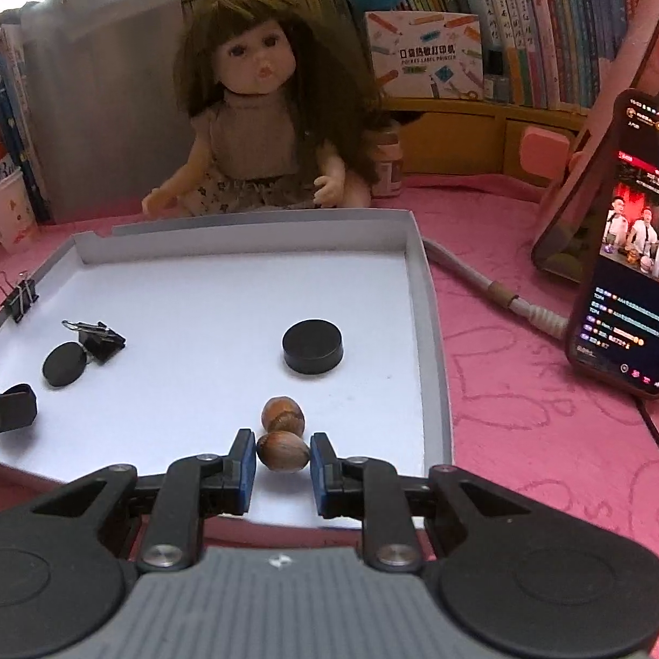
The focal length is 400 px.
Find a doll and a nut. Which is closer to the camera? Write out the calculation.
Doll: at (281, 101), depth ≈ 29.6 cm
Nut: at (281, 451), depth ≈ 14.2 cm
Depths: 14.2 < 29.6
Answer: nut
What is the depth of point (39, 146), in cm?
40.8
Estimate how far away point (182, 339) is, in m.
0.253
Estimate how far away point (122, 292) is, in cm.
30.5
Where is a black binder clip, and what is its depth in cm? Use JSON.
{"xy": [18, 300], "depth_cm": 27.2}
